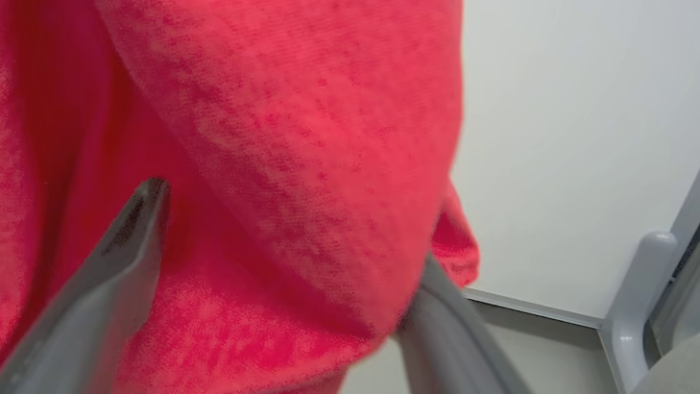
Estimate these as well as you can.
Please tell me the depth of point (546, 369) as seen from the camera.
Answer:
77.6 cm.
Tell me how far into the scene point (578, 83) sits, measured from the camera.
Answer:
60.4 cm.
Roughly how far is point (533, 69) from point (567, 275) in the actual scene?
Answer:
31.4 cm.
